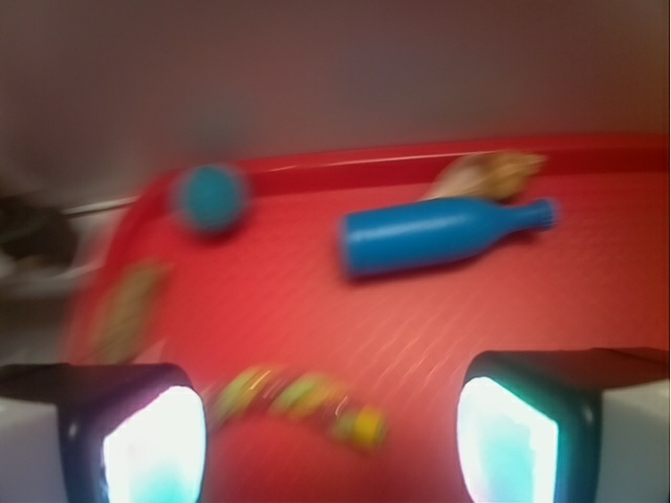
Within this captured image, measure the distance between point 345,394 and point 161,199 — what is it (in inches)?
7.13

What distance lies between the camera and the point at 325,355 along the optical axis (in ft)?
0.619

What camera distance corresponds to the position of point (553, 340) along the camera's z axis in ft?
0.566

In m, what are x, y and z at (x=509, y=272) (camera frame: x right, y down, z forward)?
(0.106, 0.009, 0.190)

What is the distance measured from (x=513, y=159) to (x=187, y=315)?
21.7cm

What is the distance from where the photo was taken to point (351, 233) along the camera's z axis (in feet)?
0.609

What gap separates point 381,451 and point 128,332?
0.522ft

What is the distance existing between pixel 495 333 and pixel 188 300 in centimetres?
17.8

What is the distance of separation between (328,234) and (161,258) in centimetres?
11.3

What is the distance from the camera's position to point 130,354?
20.1 centimetres

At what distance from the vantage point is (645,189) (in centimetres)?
19.5

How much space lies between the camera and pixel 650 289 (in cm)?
17.4

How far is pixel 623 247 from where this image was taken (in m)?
0.185

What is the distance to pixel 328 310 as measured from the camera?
7.82 inches

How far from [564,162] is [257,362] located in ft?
0.722

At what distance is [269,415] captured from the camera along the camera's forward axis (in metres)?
0.179

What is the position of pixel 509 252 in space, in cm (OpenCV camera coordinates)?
(10.9, -0.2, 19.5)

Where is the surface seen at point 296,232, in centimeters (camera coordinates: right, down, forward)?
(-1.4, -1.6, 22.2)
